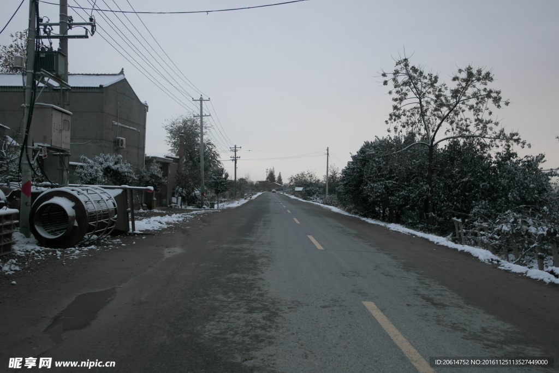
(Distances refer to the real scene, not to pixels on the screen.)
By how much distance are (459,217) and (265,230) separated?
12.4 m

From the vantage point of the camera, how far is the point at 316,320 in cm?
420

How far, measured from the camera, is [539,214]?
9031mm

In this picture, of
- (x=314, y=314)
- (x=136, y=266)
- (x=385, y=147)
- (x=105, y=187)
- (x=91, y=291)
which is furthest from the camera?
(x=385, y=147)

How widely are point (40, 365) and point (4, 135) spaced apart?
1322 cm

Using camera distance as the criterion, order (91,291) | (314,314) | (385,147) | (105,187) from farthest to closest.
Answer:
1. (385,147)
2. (105,187)
3. (91,291)
4. (314,314)

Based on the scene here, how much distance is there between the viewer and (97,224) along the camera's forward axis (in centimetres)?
872

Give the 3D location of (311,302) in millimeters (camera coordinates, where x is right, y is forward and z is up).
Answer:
(456, 4863, -1623)

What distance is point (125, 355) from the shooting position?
3.27 m

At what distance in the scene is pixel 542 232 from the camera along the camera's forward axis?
7.55 meters

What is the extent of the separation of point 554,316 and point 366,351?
3076mm

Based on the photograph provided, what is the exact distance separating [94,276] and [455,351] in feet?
18.6

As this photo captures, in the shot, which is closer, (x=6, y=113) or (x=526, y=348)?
(x=526, y=348)

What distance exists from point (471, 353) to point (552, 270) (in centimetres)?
507

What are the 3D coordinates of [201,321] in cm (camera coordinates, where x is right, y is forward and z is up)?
(-92, 410, -160)

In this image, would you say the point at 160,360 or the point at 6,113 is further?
the point at 6,113

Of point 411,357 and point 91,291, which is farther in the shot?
point 91,291

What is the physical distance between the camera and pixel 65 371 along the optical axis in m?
2.99

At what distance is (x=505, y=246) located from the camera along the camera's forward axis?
907cm

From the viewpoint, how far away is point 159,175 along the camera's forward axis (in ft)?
79.3

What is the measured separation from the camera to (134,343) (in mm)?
3518

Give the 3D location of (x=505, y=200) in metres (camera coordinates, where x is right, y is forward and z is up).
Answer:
(11.27, 17.27, -0.68)

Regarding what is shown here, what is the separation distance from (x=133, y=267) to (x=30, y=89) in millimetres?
5407
